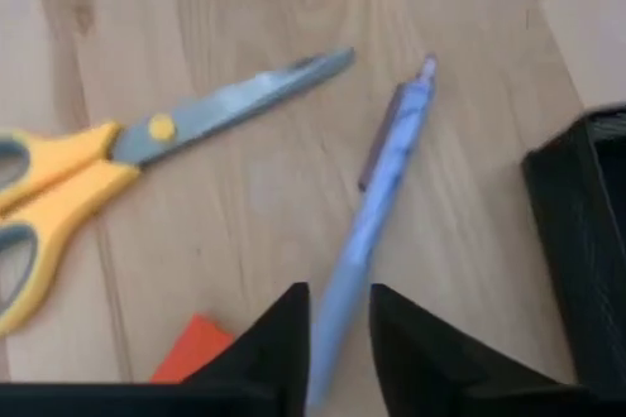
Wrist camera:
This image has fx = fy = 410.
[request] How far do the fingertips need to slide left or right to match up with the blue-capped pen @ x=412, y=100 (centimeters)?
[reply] right by 3.1 cm
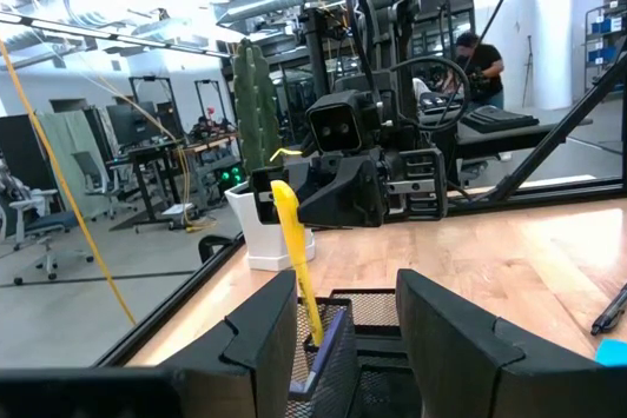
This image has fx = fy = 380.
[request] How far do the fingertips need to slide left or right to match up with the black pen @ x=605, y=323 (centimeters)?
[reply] right by 26.8 cm
